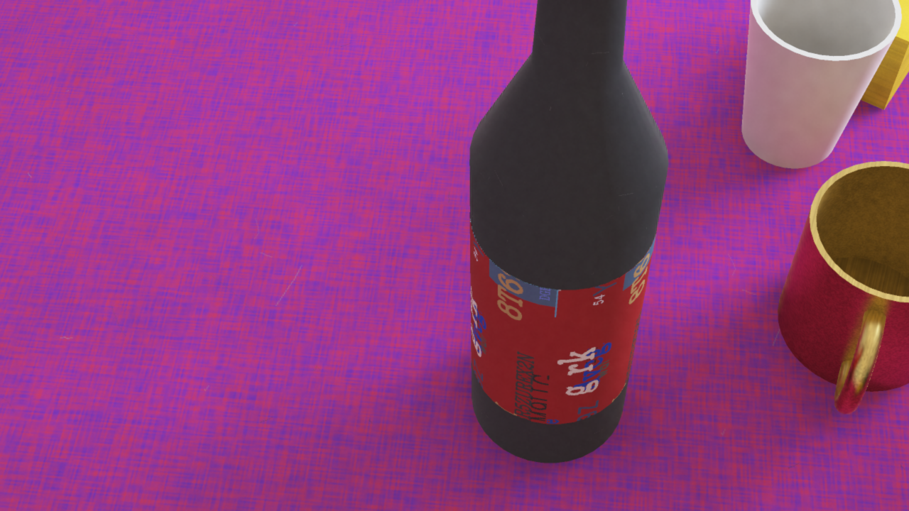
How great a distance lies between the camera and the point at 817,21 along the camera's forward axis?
0.717m

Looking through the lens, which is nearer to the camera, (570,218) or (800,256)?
(570,218)

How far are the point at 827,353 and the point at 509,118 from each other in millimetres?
252

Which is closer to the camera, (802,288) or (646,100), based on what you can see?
(802,288)

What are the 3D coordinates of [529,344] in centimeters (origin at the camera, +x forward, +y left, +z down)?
(54.5, -3.1, 3.7)

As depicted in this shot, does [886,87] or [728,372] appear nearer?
[728,372]

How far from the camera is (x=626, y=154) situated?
0.468 m

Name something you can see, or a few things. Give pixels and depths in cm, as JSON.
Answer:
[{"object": "cup", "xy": [804, 84], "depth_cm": 66.7}]

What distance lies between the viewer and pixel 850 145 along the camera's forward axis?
0.742 metres

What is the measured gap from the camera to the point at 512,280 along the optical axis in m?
0.514

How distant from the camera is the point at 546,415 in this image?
1.939 feet

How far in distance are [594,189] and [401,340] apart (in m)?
0.227

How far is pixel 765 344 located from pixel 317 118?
285 mm

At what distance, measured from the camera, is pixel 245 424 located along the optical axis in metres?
0.645

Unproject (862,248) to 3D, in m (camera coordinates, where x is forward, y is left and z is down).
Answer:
(0.685, -0.214, -0.004)

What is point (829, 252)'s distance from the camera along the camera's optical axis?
26.99 inches

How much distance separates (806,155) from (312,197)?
0.900 ft

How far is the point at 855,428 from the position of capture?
2.095ft
